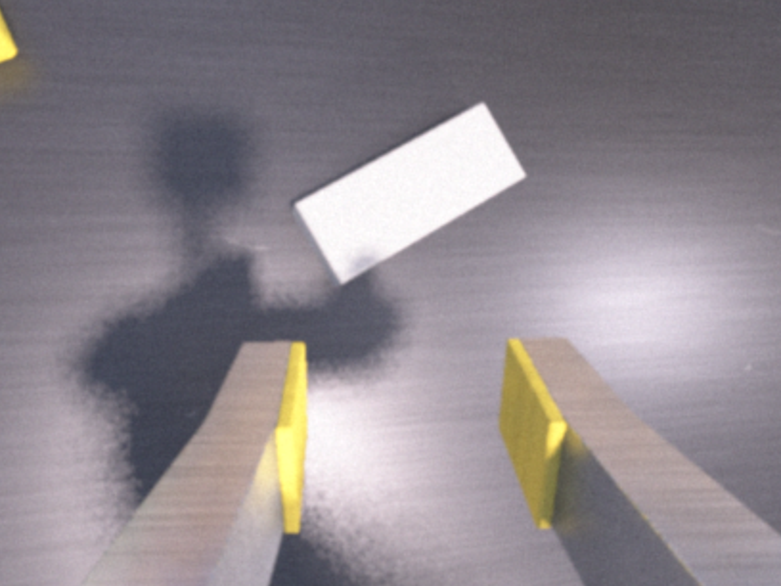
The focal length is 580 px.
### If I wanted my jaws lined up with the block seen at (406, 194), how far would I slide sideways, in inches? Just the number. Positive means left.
-0.6

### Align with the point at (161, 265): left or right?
left

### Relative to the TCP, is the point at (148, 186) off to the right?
no

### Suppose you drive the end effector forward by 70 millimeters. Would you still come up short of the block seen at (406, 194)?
yes

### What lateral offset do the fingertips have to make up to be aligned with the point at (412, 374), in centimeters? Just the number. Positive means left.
-1.8

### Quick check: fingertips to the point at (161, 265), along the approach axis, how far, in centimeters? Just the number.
12.8

